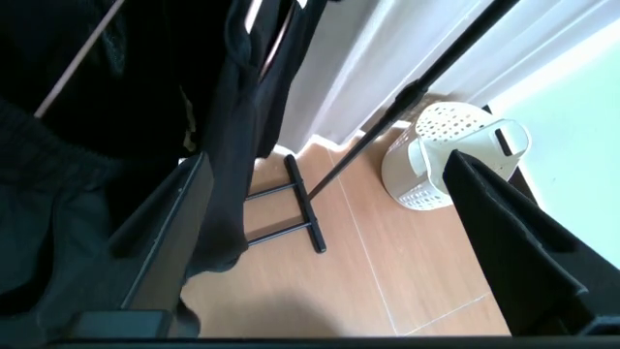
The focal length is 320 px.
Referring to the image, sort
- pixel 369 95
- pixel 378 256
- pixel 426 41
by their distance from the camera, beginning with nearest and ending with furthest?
pixel 426 41 < pixel 369 95 < pixel 378 256

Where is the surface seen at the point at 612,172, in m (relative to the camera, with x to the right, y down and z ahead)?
(1.101, -0.009, 1.126)

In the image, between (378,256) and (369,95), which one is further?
(378,256)

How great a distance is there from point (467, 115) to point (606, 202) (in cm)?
59.4

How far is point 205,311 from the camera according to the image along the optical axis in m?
1.065

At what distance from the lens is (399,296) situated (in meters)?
1.229

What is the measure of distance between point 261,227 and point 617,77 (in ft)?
4.396

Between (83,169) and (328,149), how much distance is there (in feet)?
3.982

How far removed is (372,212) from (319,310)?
443 mm

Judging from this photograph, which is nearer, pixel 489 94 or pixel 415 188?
pixel 415 188

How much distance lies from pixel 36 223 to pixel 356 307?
1147mm

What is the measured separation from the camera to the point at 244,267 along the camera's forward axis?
1.141 m

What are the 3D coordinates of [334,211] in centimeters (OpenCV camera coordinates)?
(11.1, 15.1, 128.6)

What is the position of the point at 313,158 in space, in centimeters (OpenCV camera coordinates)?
(2.6, -6.9, 135.4)

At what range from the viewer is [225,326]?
1061 mm

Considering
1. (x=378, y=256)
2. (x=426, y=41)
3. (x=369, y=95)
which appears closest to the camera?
(x=426, y=41)

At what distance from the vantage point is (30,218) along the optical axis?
185 mm

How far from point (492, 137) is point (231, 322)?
1.204 m

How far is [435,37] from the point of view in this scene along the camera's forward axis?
2.659 feet

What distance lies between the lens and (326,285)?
117.9 centimetres

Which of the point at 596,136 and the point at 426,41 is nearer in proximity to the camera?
the point at 426,41

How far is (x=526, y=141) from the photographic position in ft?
3.730

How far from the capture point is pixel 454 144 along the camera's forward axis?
1.381m
